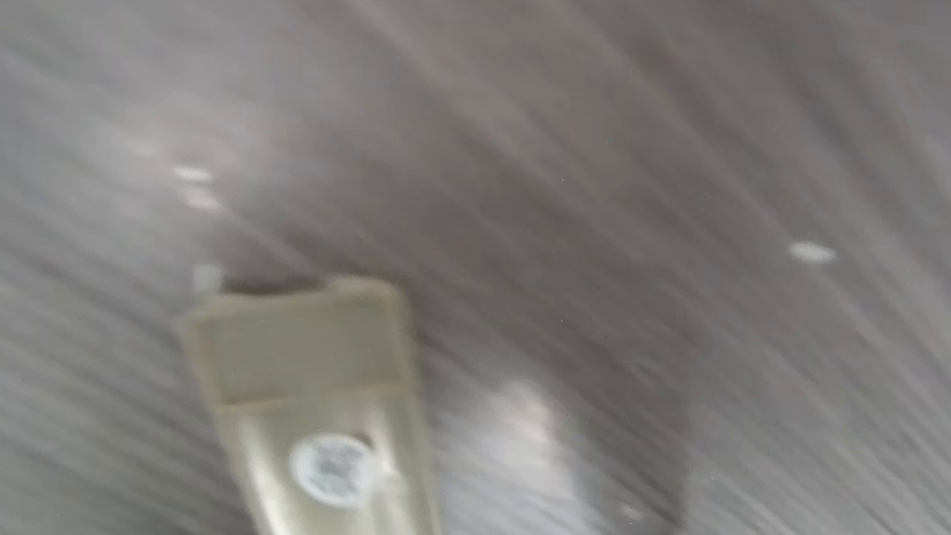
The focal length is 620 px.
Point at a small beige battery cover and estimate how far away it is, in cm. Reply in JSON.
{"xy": [306, 359], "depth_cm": 7.3}
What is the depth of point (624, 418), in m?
0.08
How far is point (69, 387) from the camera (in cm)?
7.4
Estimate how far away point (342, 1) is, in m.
0.06
